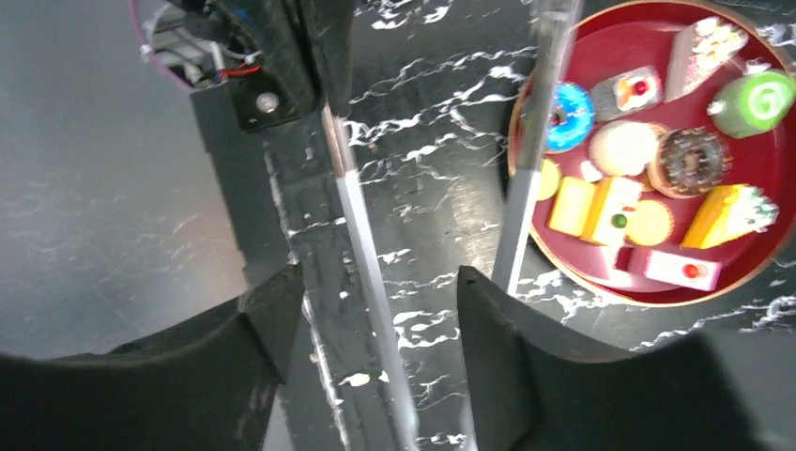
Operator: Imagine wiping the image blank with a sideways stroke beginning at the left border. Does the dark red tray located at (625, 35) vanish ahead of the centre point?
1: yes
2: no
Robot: 2
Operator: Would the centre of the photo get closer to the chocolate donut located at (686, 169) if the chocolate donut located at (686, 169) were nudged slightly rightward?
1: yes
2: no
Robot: 2
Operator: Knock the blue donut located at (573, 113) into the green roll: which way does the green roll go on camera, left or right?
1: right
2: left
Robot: 1
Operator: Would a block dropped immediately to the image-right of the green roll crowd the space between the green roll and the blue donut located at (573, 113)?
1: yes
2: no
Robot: 2
